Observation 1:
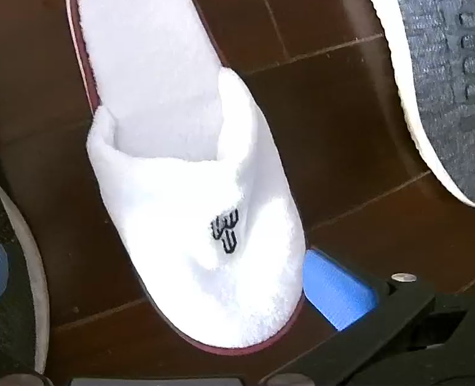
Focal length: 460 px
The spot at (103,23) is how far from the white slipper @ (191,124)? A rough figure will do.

approx. 8 centimeters

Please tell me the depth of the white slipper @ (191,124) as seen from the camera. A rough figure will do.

approx. 28 centimeters

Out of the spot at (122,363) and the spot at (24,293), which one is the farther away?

the spot at (122,363)

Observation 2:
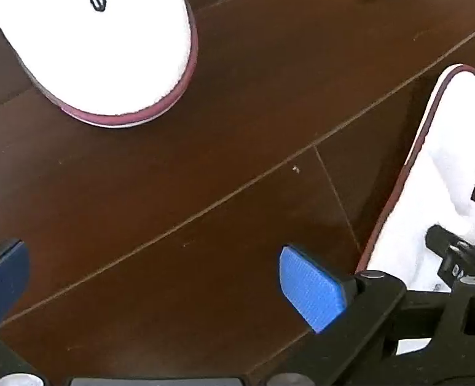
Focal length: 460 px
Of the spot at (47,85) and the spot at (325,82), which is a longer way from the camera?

the spot at (325,82)

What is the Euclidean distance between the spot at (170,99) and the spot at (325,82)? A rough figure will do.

approx. 14 centimeters

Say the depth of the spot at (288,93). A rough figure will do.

approx. 33 centimeters

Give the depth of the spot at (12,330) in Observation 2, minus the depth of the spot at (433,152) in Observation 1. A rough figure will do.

-8 centimeters

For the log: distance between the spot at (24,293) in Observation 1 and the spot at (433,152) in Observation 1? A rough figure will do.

approx. 30 centimeters

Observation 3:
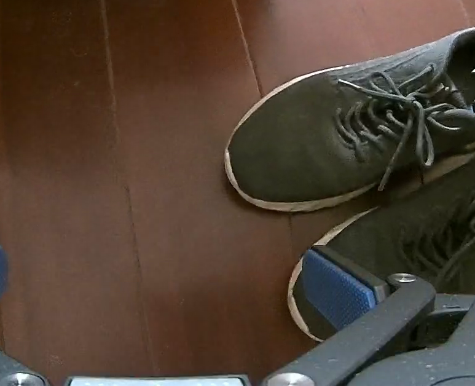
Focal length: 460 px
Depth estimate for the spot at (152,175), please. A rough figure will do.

approx. 34 centimeters

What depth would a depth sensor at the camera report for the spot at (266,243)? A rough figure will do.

approx. 33 centimeters

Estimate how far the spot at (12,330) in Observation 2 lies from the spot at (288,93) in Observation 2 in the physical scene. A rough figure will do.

approx. 25 centimeters

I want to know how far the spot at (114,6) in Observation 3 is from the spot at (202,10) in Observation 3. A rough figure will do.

approx. 8 centimeters

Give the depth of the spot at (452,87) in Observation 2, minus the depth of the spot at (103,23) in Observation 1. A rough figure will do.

10 centimeters

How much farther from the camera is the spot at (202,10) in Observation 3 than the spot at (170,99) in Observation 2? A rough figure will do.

10 centimeters

